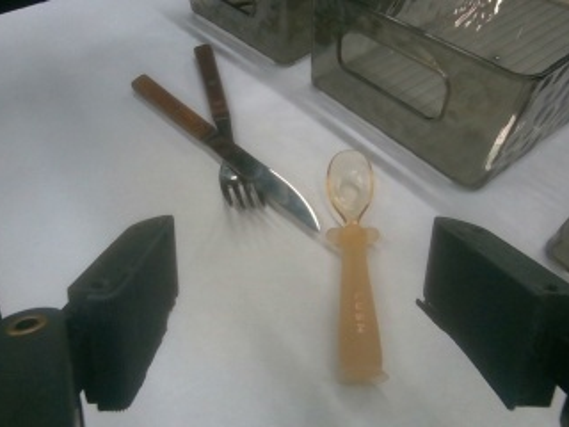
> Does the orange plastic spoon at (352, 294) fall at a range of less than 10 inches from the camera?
yes
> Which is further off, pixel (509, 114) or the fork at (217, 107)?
the fork at (217, 107)
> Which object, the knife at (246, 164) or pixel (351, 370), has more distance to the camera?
the knife at (246, 164)
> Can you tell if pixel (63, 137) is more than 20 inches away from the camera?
no
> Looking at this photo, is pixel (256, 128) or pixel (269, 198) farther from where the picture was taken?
pixel (256, 128)
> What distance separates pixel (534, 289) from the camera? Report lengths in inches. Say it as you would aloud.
three inches
